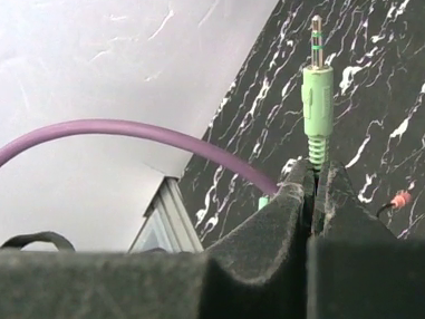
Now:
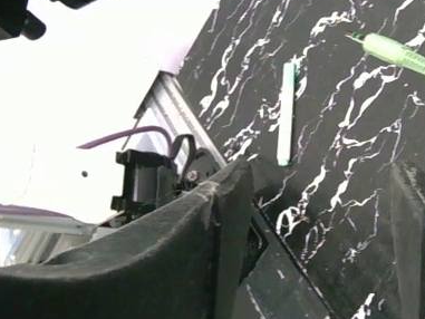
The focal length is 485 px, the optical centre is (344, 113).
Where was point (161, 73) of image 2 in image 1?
[165, 179]
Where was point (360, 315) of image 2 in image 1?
out of view
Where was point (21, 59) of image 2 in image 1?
[46, 182]
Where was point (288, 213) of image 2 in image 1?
out of view
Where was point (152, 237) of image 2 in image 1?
on the gripper
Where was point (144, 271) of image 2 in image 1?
on the gripper
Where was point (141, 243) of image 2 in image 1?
on the gripper
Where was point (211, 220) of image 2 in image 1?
on the gripper
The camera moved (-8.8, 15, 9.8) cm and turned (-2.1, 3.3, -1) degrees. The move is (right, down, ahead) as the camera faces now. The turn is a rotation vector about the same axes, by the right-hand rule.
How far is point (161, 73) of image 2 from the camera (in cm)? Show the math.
Same point in image 1: (165, 179)
Lens distortion: small
Without the rotation = (165, 179) rotated by (2.1, -3.3, 1) degrees = (132, 159)
Parallax in y = 159 - 73 = 86 px
Pixels from centre = 159 - 113 = 46 px
Depth = (focal length * move down - pixels from centre * move ahead) / parallax = (485 * 15 - 46 * 9.8) / 86 = (7275 - 450.8) / 86 = 6824.2 / 86 = 79.4 cm
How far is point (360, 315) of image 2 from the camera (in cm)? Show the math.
Same point in image 1: out of view, so can't triangulate
Depth: about 42.4 cm
